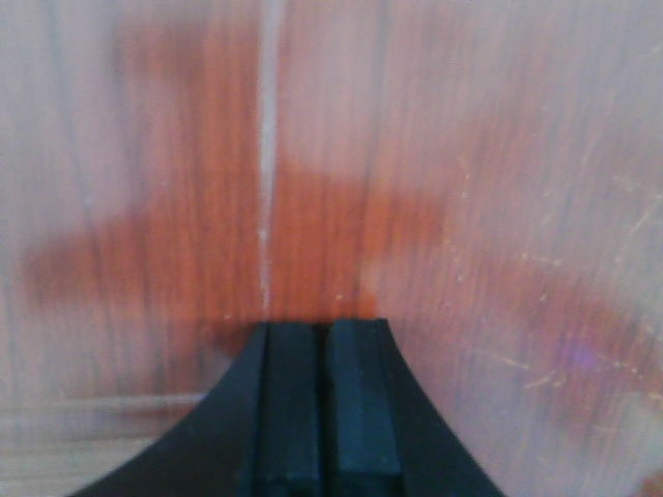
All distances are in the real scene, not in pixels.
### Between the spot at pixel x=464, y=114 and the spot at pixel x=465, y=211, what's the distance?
approximately 2.0 cm

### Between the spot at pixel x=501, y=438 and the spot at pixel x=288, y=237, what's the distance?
approximately 7.7 cm

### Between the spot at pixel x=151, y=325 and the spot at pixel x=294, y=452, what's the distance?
approximately 5.0 cm

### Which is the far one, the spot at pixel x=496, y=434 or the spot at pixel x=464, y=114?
the spot at pixel x=496, y=434

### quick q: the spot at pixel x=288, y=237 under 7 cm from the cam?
no

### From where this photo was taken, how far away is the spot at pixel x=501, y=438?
approximately 13.1 cm

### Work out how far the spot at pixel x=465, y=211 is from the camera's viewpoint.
approximately 10.6 cm

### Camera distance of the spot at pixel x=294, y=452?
approximately 7.6 cm

